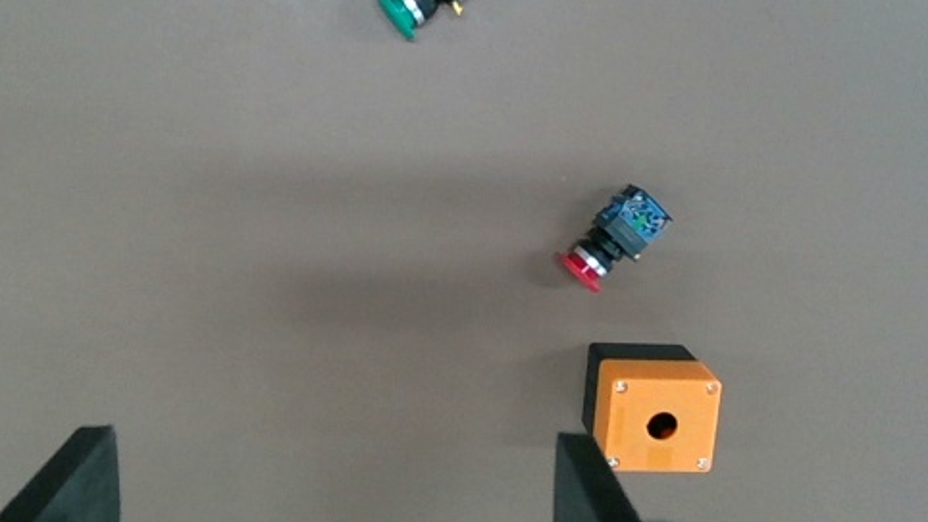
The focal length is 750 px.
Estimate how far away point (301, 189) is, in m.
0.550
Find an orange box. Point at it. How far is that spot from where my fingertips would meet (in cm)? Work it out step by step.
Where the fingertips would meet: at (342, 447), depth ≈ 16.4 cm
Orange box: at (649, 395), depth ≈ 51.7 cm
Ahead = object depth − fingertip depth = 51.7 − 16.4 = 35.3 cm
Right of the fingertips ≈ 19.0 cm
Down from the fingertips ≈ 9.3 cm
Total distance = √(ahead² + right² + down²) = √(35.3² + 19.0² + 9.3²) = 41.2 cm
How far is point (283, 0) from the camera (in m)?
0.524
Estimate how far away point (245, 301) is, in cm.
56.6
